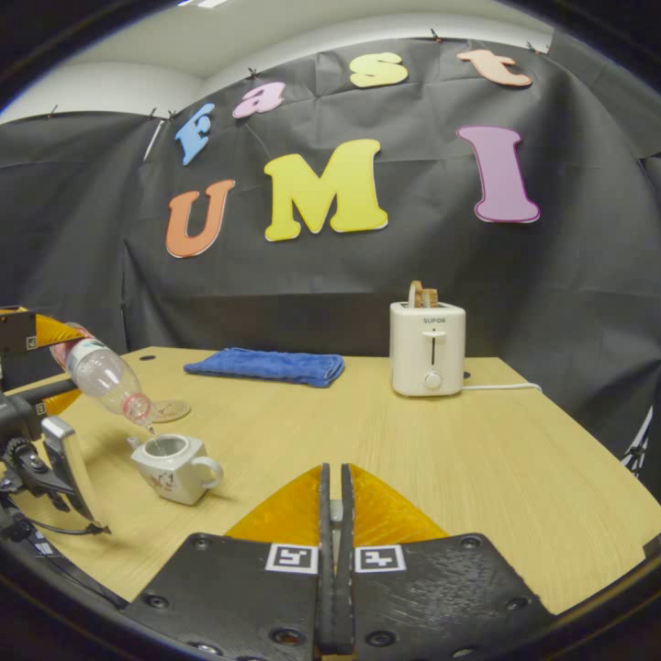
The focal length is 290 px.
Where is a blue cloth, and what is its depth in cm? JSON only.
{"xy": [297, 368], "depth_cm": 59.5}
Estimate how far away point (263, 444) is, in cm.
33.7
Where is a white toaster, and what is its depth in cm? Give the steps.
Location: (429, 329)
Edge pixels: (389, 349), (464, 349)
Size in the image = 464 - 389 = 75 px
True size ~ 12.5 cm
Depth = focal length * true size / size in the image = 290 * 12.5 / 75 = 48.3 cm
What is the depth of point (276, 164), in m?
0.75
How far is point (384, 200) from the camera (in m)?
0.64
